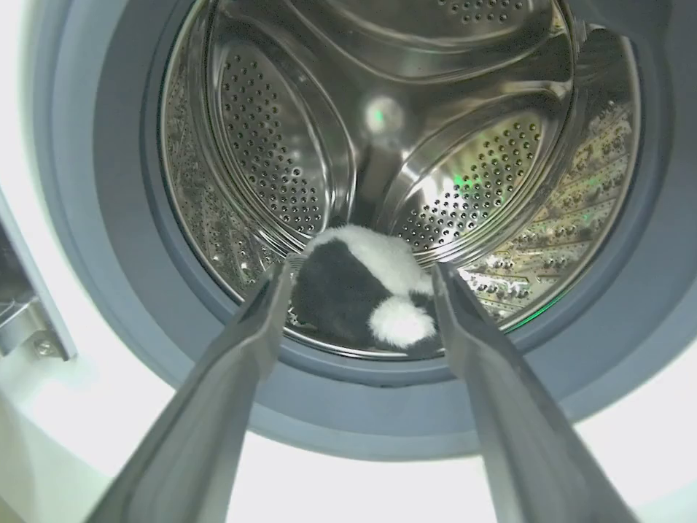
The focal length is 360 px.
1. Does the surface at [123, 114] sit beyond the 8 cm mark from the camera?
Yes.
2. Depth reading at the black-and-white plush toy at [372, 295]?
36.5 cm.
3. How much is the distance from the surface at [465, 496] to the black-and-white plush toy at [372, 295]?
18.6 cm.
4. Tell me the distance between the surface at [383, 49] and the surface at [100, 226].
40.7 cm.
